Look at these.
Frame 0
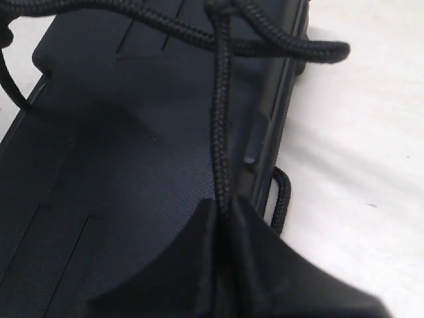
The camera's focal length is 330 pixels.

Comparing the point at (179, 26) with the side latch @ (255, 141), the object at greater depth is the side latch @ (255, 141).
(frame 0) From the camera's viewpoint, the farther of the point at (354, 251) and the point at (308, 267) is the point at (354, 251).
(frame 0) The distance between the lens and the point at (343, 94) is 211 mm.
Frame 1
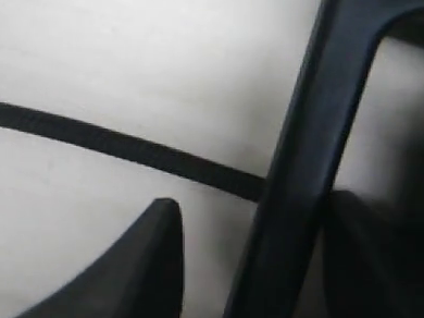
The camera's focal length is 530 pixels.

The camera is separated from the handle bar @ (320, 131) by 110 mm.
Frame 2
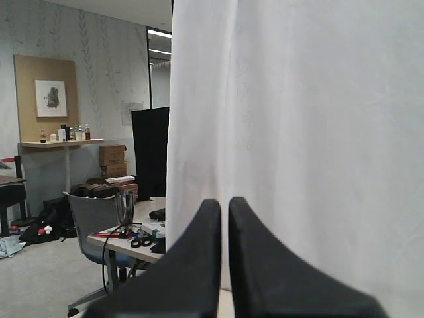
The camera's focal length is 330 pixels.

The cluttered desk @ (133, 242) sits 1326 mm from the camera.
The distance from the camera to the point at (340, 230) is 706 mm.
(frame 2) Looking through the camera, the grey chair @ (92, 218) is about 1842 mm away.
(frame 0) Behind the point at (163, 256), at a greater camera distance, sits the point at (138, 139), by 101 mm.
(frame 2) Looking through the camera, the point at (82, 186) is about 4522 mm away.
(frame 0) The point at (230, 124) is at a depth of 159 mm.
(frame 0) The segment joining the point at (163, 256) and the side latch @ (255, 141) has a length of 91 mm.
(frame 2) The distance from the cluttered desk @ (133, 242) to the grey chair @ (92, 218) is 623 mm.
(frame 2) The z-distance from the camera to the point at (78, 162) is 4606 mm.
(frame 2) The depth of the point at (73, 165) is 4557 mm.
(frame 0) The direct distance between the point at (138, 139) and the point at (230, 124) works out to 54 mm.
